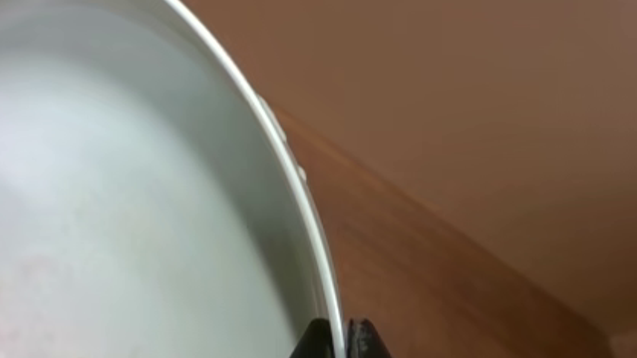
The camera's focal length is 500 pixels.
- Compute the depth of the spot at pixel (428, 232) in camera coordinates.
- 62.4 cm
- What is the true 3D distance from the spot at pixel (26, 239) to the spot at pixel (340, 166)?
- 44.8 cm
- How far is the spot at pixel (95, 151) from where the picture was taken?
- 13.0 cm
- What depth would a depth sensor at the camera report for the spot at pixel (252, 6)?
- 44.9 cm
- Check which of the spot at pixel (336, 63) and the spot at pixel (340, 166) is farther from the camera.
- the spot at pixel (340, 166)
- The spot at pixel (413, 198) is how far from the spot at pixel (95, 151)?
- 53.4 cm
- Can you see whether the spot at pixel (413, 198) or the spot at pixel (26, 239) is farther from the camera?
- the spot at pixel (413, 198)
